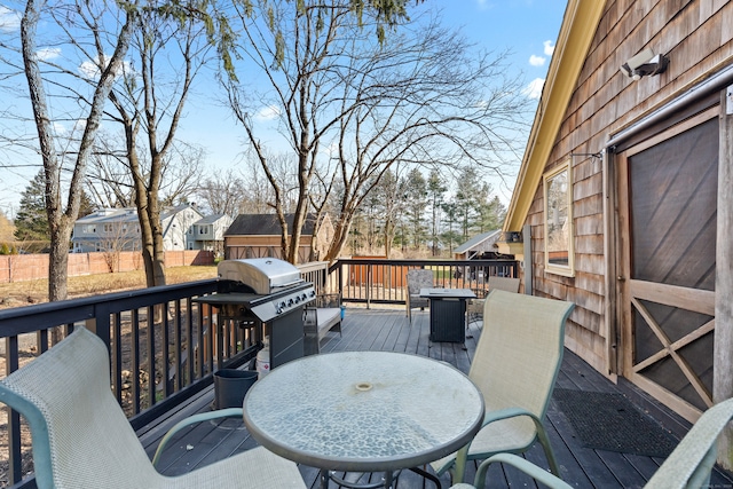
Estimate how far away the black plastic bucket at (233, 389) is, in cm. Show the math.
Edges: (213, 379), (257, 379)
Real size ≈ 32.7 cm
Size in pixels = 257 - 213 = 44 px
Focal length ≈ 350 px
Depth = focal length × real size / size in pixels = 350 × 32.7 / 44 = 260.1 cm
